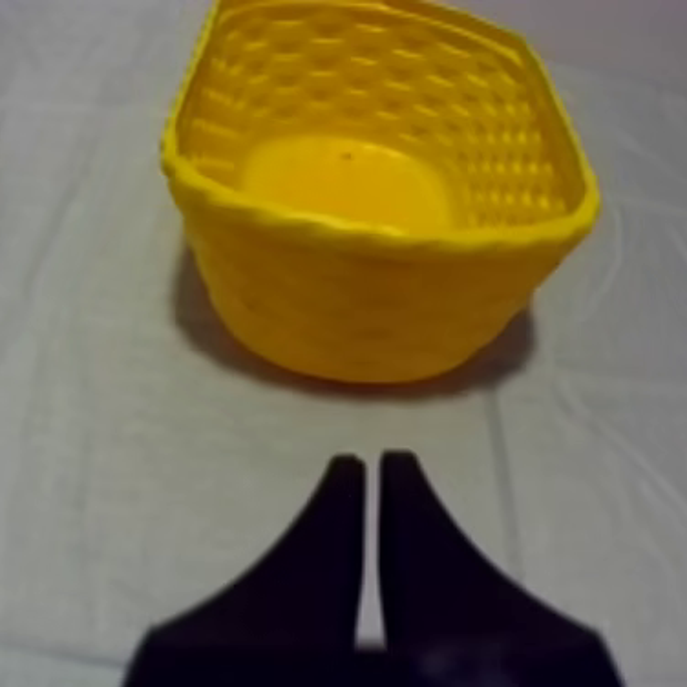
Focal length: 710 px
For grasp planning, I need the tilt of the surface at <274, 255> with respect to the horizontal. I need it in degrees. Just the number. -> 78
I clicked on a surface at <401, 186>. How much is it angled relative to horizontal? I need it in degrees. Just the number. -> 1
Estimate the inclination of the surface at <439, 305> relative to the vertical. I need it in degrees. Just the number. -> 8
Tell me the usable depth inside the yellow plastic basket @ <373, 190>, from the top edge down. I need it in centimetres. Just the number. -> 10.4
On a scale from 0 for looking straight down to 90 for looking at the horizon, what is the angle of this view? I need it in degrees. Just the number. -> 41
